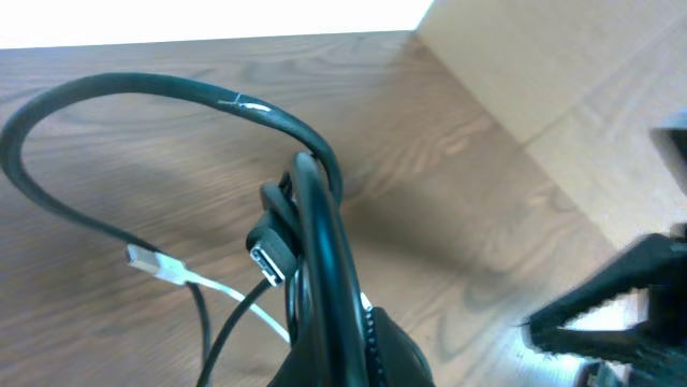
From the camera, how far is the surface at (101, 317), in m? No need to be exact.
~0.29 meters.

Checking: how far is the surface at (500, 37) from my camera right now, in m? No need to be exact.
~0.79 meters.

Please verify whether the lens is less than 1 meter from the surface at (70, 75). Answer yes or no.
Yes.

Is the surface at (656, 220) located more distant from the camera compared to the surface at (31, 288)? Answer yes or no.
Yes.

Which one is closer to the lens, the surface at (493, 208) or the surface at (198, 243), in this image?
The surface at (198, 243).

